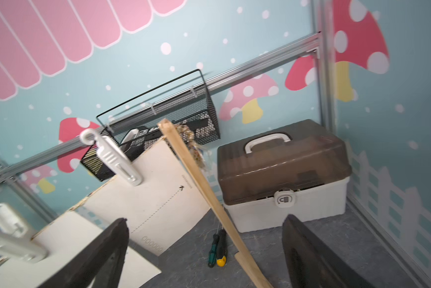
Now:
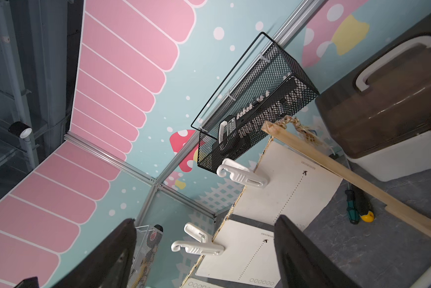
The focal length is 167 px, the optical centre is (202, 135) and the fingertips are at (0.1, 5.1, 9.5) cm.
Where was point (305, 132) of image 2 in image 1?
[194, 149]
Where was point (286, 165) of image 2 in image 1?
[166, 172]
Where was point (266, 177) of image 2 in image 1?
[142, 174]
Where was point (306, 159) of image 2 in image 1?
[187, 174]
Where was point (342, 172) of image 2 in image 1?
[211, 198]
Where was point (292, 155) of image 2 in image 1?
[176, 164]
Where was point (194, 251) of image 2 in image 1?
out of view
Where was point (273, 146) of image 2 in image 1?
[161, 145]
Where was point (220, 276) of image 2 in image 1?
out of view
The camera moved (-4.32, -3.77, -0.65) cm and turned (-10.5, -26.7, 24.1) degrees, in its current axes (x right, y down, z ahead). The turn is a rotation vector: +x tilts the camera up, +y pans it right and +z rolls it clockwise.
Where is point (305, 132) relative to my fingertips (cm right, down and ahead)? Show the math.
In image 1: (194, 149)
Lens distortion: small
With the camera's turn undone = (194, 149) rotated by (10.5, 26.7, -24.1) degrees = (274, 103)
Parallax in x = 274 - 305 = -31 px
Pixels from centre = 274 - 202 = 72 px
Depth = (focal length × move right - pixels from centre × move ahead) / parallax = (167 × (-4.32) - 72 × (-0.65)) / (-31) = (-721.44 - (-46.8)) / (-31) = -674.64 / (-31) = 21.8 cm
Right of the camera = (x - centre x) × depth / focal length = (305 - 202) × 21.8 / 167 = 13.4 cm
Down from the camera = (y - centre y) × depth / focal length = (132 - 135) × 21.8 / 167 = -0.4 cm
From the fingertips = (right, down, depth) - fingertips = (13.4, -0.4, 21.8) - (0.1, 5.1, 9.5) = (13.3, -5.5, 12.3) cm
Between the fingers? no
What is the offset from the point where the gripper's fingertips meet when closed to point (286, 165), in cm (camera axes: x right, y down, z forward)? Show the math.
In image 1: (166, 172)
Lens distortion: small
With the camera's turn undone = (166, 172) rotated by (10.5, 26.7, -24.1) degrees = (255, 137)
Parallax in x = 255 - 286 = -31 px
Pixels from centre = 255 - 202 = 53 px
Depth = (focal length × move right - pixels from centre × move ahead) / parallax = (167 × (-4.32) - 53 × (-0.65)) / (-31) = (-721.44 - (-34.45)) / (-31) = -686.99 / (-31) = 22.2 cm
Right of the camera ≈ 11.2 cm
Down from the camera ≈ 3.7 cm
From the fingertips = (right, down, depth) - fingertips = (11.2, 3.7, 22.2) - (0.1, 5.1, 9.5) = (11.1, -1.4, 12.7) cm
Between the fingers? no
